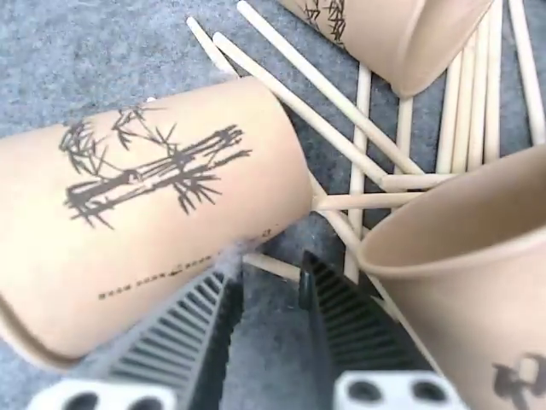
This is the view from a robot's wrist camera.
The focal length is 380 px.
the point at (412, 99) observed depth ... 17.5 centimetres
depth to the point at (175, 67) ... 18.4 centimetres
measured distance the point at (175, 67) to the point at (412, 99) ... 11.1 centimetres
